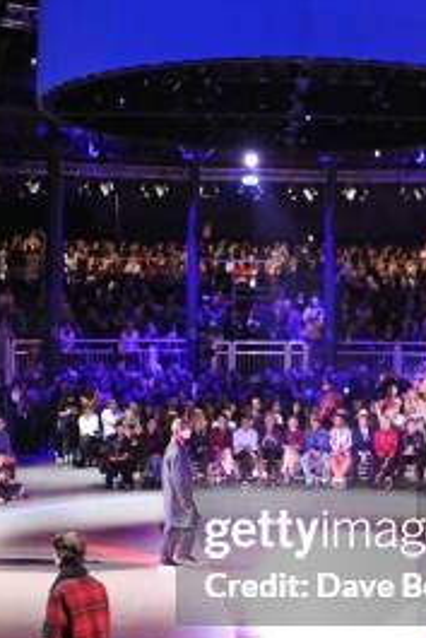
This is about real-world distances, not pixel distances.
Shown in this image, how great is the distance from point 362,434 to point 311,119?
235 inches

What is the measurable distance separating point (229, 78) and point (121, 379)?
37.4 ft

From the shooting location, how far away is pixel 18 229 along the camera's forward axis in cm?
3480

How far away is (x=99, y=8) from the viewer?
10.4 metres

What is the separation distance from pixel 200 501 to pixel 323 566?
4264 mm

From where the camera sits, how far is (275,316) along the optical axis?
1097 inches

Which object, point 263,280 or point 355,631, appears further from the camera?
point 263,280

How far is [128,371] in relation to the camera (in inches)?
946

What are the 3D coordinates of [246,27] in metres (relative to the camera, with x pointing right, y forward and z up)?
(0.25, 9.63, 2.14)

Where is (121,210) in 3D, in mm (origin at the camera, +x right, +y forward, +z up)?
(-2413, 35019, 2871)

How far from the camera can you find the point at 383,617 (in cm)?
1105

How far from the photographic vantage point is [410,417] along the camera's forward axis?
63.5 ft

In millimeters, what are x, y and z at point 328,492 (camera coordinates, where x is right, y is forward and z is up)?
(1545, 17538, -2316)

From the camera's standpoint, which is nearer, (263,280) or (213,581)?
(213,581)

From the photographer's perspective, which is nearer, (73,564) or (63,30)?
(73,564)

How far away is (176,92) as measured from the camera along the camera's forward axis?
1318 centimetres

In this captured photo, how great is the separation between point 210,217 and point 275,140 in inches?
772

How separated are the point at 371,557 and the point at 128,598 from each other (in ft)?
8.55

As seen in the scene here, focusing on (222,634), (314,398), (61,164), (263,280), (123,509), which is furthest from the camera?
(263,280)

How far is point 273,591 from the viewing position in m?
11.9

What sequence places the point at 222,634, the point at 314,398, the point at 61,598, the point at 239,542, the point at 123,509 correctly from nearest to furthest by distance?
the point at 61,598, the point at 222,634, the point at 239,542, the point at 123,509, the point at 314,398

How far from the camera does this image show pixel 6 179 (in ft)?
111

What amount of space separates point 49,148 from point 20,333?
4282mm
